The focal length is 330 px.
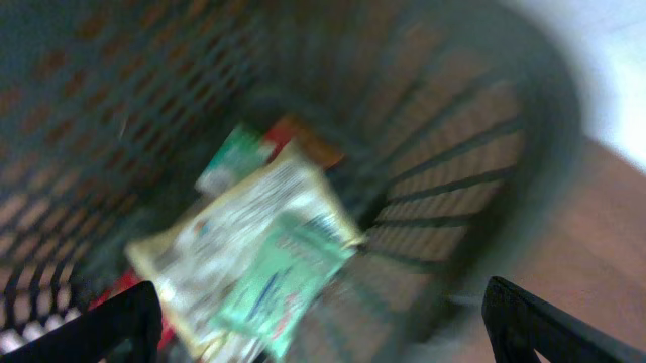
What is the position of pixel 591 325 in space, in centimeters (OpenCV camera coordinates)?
(35.6, 19.0, 43.1)

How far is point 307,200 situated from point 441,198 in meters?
0.141

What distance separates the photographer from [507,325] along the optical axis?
0.082m

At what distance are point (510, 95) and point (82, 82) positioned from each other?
28.1 cm

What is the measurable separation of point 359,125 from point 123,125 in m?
0.232

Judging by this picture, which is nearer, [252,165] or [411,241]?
[411,241]

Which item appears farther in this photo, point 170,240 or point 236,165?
point 236,165

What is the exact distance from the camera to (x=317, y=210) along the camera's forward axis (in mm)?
342

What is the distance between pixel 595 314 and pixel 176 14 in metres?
0.595

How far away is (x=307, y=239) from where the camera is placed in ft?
1.105

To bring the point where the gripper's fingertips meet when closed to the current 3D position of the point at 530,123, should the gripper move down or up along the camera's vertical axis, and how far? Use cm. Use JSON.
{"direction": "up", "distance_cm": 6.8}

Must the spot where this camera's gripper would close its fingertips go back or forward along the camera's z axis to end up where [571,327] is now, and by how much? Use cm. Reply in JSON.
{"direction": "back", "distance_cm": 2.8}

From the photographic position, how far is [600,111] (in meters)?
0.455

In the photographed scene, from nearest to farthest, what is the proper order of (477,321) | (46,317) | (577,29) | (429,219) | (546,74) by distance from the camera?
(477,321), (546,74), (429,219), (46,317), (577,29)

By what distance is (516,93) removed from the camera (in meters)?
0.195

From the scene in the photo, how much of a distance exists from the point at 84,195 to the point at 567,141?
1.198 ft

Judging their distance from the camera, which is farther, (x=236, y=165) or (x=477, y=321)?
(x=236, y=165)

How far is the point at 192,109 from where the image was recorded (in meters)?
0.339

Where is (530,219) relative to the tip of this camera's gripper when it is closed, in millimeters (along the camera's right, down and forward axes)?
(100, -16, 61)

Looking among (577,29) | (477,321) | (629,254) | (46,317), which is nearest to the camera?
(477,321)

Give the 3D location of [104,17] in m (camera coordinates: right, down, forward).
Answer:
(-0.140, -0.105, 0.206)

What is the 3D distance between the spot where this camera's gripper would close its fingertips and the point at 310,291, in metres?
0.244

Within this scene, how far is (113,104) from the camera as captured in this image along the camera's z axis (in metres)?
0.255

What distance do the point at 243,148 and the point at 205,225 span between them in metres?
0.093

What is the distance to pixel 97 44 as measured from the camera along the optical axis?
213 mm

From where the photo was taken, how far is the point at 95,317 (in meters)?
0.072

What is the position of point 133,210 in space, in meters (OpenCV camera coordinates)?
(-0.217, 0.032, 0.370)
